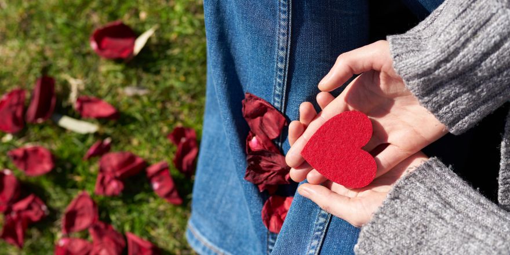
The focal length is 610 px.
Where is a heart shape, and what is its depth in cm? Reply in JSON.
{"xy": [342, 150], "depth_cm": 56.9}
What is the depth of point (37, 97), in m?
0.813
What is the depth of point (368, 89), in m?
0.557
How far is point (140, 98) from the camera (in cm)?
83.2
